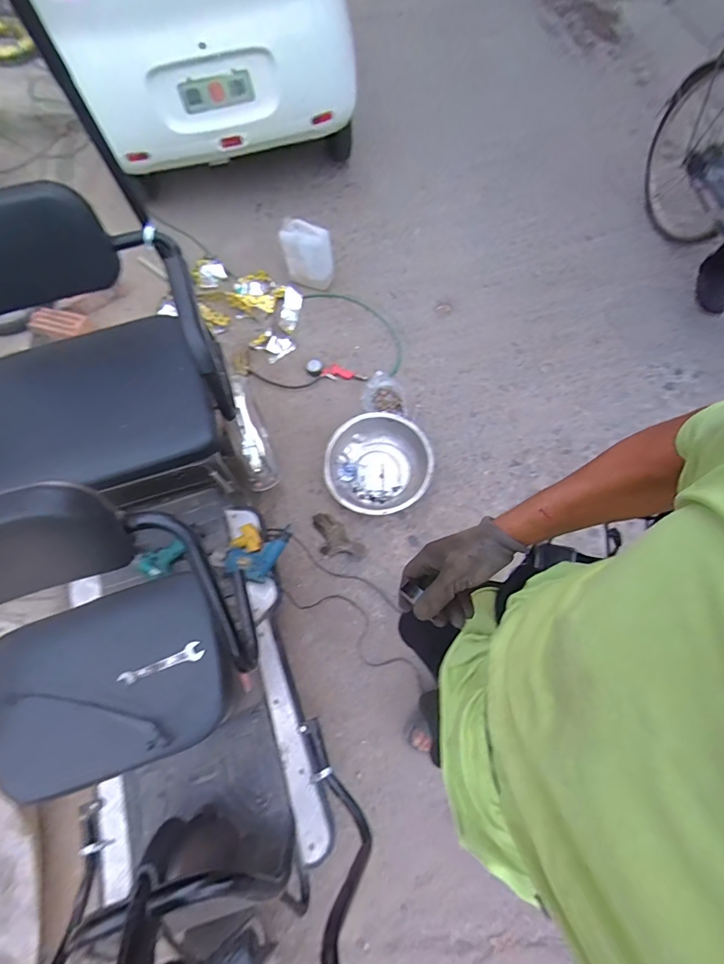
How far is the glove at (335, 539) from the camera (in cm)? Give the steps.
Opposite edges: (314, 515), (358, 559)
Real size across the view ≈ 21.1 cm
Apparent size = √((358 − 314)² + (559 − 515)²) = 62 px
Focal length ≈ 440 px
Distance = focal length × real size / apparent size = 440 × 21.1 / 62 = 149.7 cm
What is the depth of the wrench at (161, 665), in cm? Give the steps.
Opposite edges: (123, 684), (203, 648)
Real size across the view ≈ 16.8 cm
Apparent size = √((203 − 123)² + (684 − 648)²) = 88 px
Distance = focal length × real size / apparent size = 440 × 16.8 / 88 = 84.0 cm
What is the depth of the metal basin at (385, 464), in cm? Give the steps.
Opposite edges: (323, 464), (434, 464)
Real size across the view ≈ 39.0 cm
Apparent size = 434 − 323 = 111 px
Distance = focal length × real size / apparent size = 440 × 39.0 / 111 = 154.6 cm
